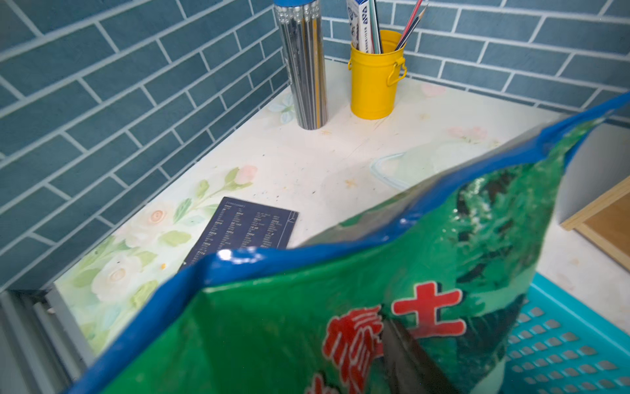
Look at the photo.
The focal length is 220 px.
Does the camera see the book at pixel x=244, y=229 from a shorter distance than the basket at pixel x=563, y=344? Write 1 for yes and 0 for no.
0
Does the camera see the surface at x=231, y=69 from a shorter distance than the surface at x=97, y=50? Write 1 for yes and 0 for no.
0
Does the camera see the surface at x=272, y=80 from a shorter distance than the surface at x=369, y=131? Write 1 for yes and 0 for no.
0
